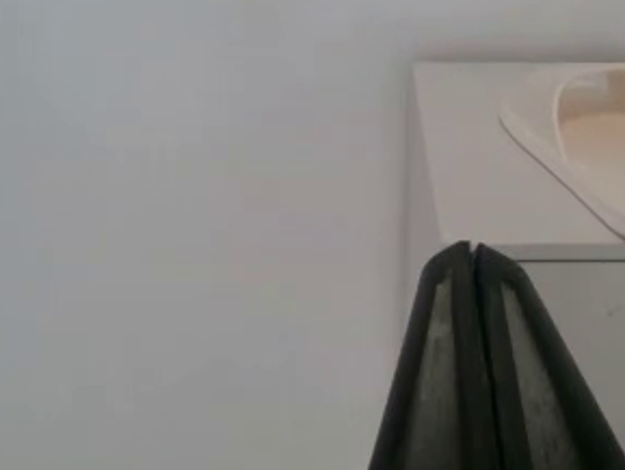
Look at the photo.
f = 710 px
> If I'm looking through this camera, how far away is the spot at pixel <180, 55>?
52.6 cm.
> How far apart are the spot at pixel <37, 165> and the spot at pixel <370, 273> in real space, point to point?
27.2 cm.
> By how much does the camera's distance to the spot at pixel <94, 364> exceed its distance to the spot at pixel <290, 161>?
10.6 cm.
> How far does the spot at pixel <370, 273> lie from the point of view of this shot?
60.2 cm.
> Camera distance of the spot at pixel <31, 315>?
63.8 cm.
> What distance separates the spot at pixel <37, 165> from the camera?
57.0 cm.
> Give the depth of the spot at pixel <241, 334> relative to the camera.
64.0 cm.
